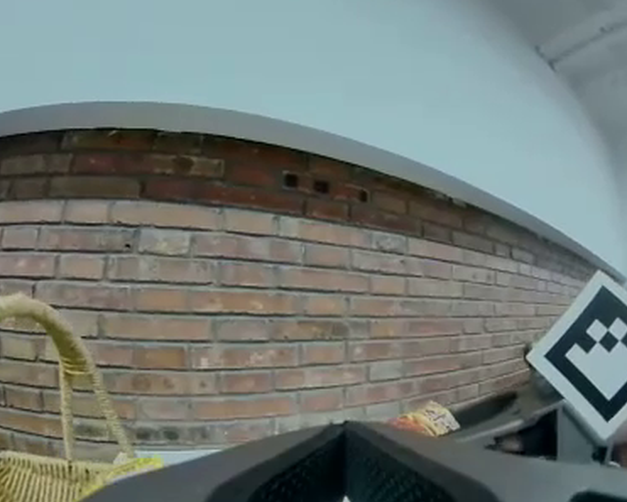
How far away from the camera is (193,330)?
49.7 centimetres

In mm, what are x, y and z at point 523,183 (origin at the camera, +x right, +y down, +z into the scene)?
(737, -275, 751)

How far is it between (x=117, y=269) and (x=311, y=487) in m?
0.577

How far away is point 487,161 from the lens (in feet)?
2.244

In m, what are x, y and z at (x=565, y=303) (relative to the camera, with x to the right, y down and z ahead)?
(1.441, 0.241, 1.048)

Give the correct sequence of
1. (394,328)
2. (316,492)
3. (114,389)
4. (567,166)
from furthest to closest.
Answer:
(567,166) → (394,328) → (114,389) → (316,492)

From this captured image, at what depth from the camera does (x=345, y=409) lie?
0.562 meters

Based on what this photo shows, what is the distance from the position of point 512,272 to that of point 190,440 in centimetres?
122.5

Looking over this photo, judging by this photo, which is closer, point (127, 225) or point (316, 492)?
point (316, 492)

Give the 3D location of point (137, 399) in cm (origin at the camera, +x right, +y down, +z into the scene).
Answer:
(-38.2, 29.5, 43.2)

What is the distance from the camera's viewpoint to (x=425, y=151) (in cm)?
59.3

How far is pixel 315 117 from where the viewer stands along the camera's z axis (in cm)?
50.5

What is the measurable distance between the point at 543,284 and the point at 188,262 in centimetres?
145.1

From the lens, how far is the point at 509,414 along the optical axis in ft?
0.368

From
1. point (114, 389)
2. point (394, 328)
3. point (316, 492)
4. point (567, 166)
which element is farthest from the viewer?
point (567, 166)

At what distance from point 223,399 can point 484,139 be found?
1.027 m

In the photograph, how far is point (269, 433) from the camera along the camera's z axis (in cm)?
49.6

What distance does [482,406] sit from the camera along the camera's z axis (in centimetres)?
17.7

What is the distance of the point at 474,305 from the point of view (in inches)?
29.92

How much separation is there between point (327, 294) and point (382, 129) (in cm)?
40.6

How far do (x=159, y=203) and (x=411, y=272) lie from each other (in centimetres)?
65.1

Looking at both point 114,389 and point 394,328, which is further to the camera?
point 394,328

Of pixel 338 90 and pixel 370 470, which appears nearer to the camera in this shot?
pixel 370 470
